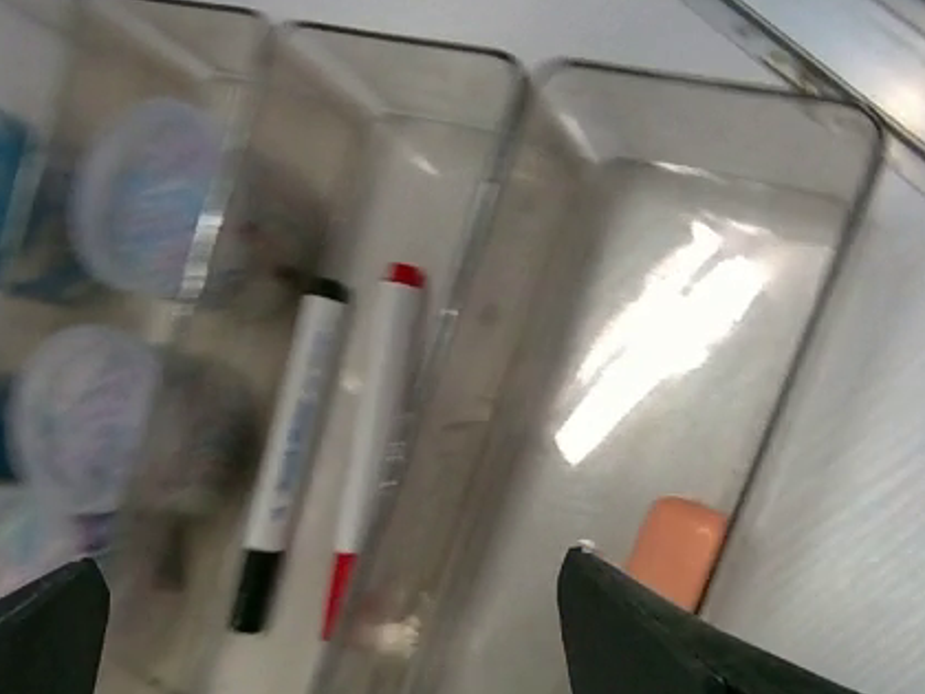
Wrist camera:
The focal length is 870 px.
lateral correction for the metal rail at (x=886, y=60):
Right
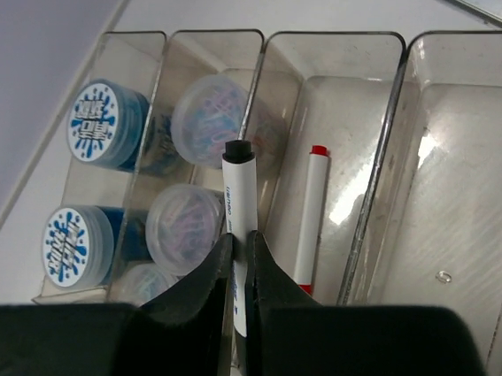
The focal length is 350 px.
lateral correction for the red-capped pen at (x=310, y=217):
Right
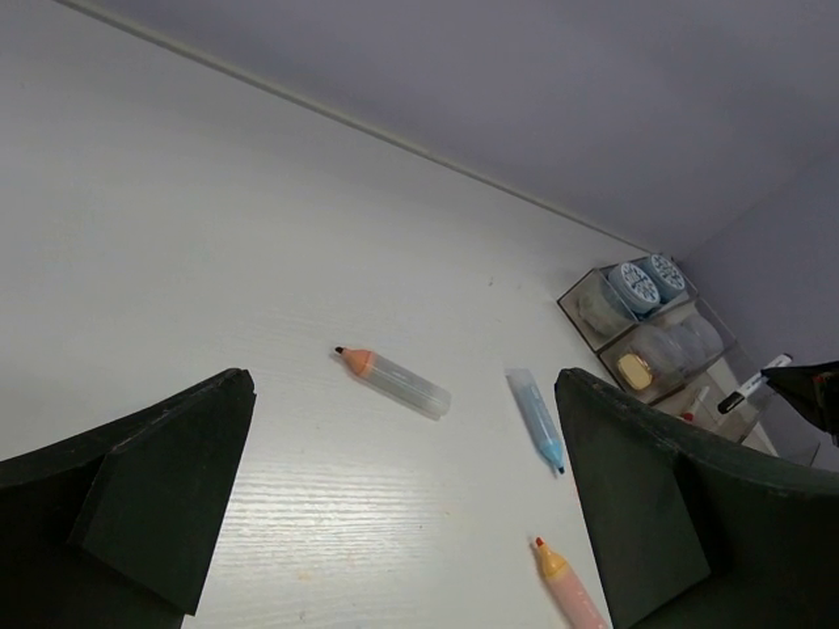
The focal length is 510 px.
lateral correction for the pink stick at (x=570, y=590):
Right
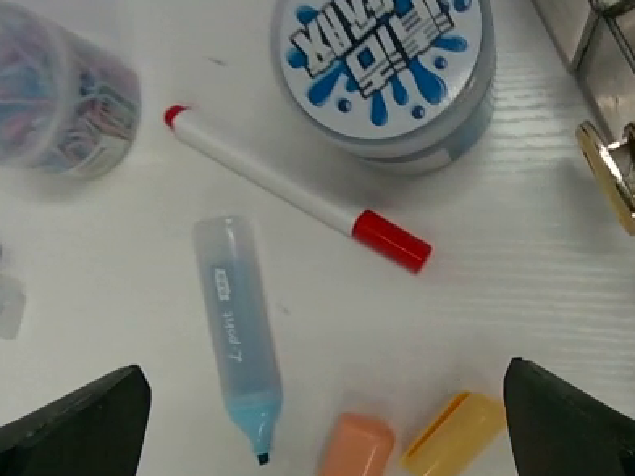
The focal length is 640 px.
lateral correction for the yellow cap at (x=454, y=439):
Right
